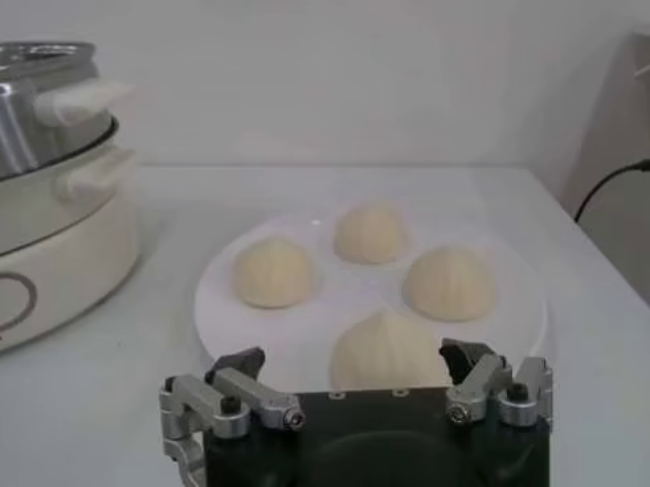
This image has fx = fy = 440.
<question>In this image, which is closer: the surface at (130,245) or the surface at (245,39)? Use a full sentence.</question>
<answer>The nearer to the camera, of the surface at (130,245) and the surface at (245,39), is the surface at (130,245).</answer>
<question>Where along the depth axis is the surface at (262,170), counting from the camera (centimetres)? Use a full sentence.</question>
<answer>Relative to the camera, the surface at (262,170) sits at a depth of 74.3 centimeters.</answer>
<question>Is the surface at (624,54) at a shallower depth than the surface at (380,287)? Yes or no?</question>
<answer>no</answer>
<question>Looking at this photo, what's the depth of the surface at (135,248) (centimetres)? Use a full sentence.</question>
<answer>The z-distance from the camera to the surface at (135,248) is 48.2 centimeters.</answer>
<question>Please compute the straight-line distance between the surface at (245,39) and the surface at (380,287). (Unit: centimetres) Use a full sentence.</question>
<answer>The vector from the surface at (245,39) to the surface at (380,287) has a length of 44.2 centimeters.</answer>
<question>Compute the depth of the surface at (49,375) in camera coordinates. (Unit: centimetres) Use a full sentence.</question>
<answer>The picture puts the surface at (49,375) at a depth of 34.6 centimeters.</answer>
<question>Find the real distance, not the image one, between the surface at (624,54) and the surface at (262,170). (Unit: centimetres) Use a full sentence.</question>
<answer>Measured in 3D, the distance from the surface at (624,54) to the surface at (262,170) is 55.8 centimeters.</answer>
